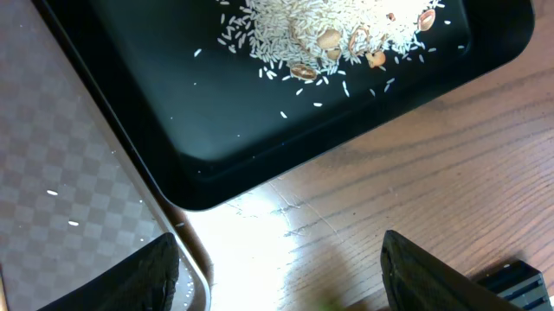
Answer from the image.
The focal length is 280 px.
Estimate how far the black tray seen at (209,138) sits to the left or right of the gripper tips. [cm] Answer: 5.1 cm left
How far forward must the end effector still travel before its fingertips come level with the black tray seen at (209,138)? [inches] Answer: approximately 5.1 in
